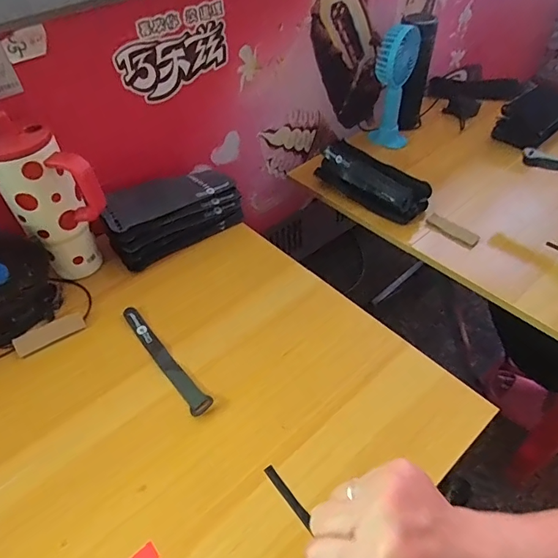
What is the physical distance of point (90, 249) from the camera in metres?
0.640

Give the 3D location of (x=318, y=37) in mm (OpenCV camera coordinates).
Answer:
(70, -432, 780)

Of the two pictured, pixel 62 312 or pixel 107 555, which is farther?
pixel 62 312

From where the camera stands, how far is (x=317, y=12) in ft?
2.440

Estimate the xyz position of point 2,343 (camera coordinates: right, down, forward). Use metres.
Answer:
(-0.364, 0.085, 0.576)

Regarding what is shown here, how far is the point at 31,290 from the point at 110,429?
229mm

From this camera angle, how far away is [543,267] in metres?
0.819

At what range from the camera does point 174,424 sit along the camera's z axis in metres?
0.486

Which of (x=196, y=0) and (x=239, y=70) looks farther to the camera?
(x=239, y=70)

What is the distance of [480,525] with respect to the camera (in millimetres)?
275

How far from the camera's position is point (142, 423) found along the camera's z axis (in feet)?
1.603

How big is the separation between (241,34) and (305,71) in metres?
0.168

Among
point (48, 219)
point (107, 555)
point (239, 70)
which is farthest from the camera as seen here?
point (239, 70)

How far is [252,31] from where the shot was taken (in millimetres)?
685

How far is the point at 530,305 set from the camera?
868 millimetres

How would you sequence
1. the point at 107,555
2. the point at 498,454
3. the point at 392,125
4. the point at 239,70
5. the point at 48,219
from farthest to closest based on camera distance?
the point at 498,454, the point at 392,125, the point at 239,70, the point at 48,219, the point at 107,555

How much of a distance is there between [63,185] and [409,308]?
3.300 ft

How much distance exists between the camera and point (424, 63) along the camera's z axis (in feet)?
2.710

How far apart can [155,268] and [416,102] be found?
0.638 metres

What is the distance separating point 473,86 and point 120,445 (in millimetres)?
1165

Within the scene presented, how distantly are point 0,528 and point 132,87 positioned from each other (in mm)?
553

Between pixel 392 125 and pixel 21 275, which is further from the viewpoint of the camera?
pixel 392 125

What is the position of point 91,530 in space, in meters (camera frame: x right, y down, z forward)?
(-0.180, 0.240, 0.418)
